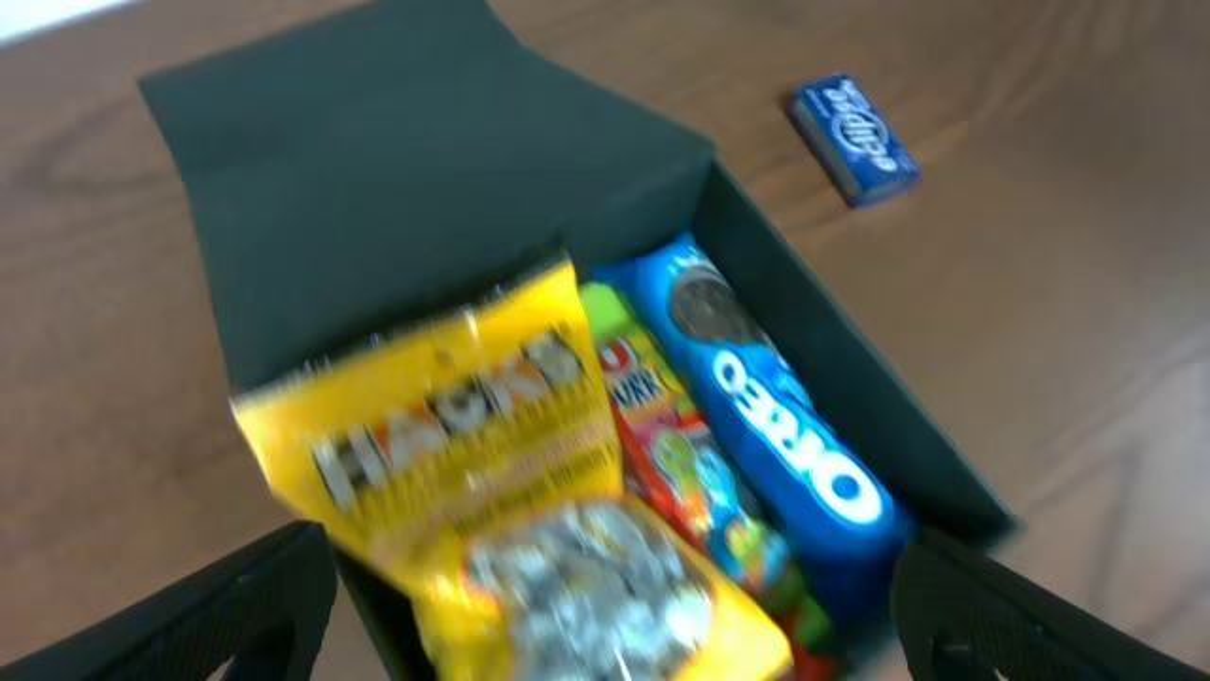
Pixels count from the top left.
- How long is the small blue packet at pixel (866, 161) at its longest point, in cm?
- 8.0cm.
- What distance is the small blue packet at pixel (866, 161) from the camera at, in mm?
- 337mm.
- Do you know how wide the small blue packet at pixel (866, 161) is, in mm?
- 42mm.
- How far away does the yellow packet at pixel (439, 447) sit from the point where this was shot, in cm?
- 18.9cm.
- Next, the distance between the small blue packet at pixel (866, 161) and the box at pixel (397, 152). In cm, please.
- 24.7cm.
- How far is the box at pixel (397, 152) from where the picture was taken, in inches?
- 11.4in.
